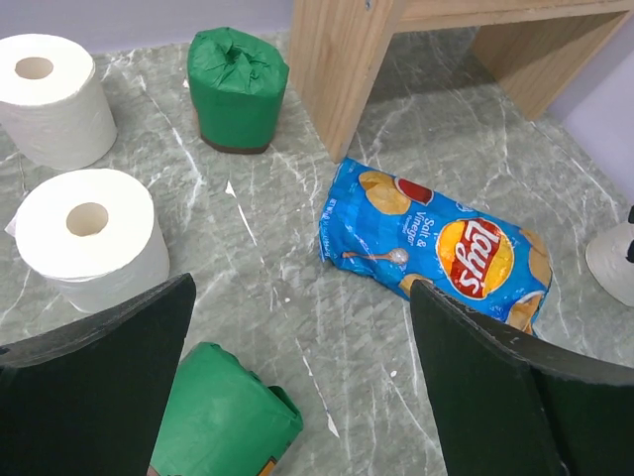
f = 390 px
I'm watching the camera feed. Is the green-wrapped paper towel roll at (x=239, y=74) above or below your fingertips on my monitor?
above
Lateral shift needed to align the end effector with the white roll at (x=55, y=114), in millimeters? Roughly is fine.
left: 268 millimetres
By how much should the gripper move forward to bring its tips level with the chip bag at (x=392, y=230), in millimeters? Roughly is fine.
225 millimetres
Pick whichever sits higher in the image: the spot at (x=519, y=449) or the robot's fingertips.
the robot's fingertips
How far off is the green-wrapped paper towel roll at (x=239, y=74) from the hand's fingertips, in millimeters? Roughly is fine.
354 millimetres
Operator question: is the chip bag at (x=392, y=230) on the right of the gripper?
yes
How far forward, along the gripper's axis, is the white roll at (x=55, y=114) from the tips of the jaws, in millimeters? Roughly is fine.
270 millimetres
